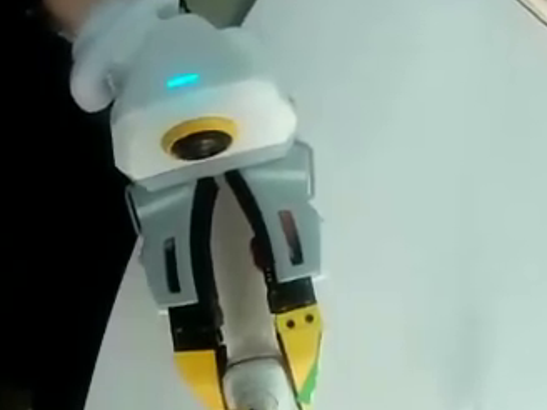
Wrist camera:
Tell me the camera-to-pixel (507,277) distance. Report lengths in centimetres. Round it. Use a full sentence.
From where the picture was taken, pixel (507,277) is about 24cm away.
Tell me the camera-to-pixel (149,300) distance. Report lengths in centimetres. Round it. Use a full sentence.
From where the picture was taken, pixel (149,300) is about 22cm away.
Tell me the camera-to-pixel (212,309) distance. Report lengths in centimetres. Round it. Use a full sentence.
From where the picture was taken, pixel (212,309) is about 16cm away.
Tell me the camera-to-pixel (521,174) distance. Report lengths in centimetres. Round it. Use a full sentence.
From where the picture was taken, pixel (521,174) is about 26cm away.
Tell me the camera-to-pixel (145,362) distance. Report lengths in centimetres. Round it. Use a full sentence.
From where the picture was taken, pixel (145,362) is about 21cm away.
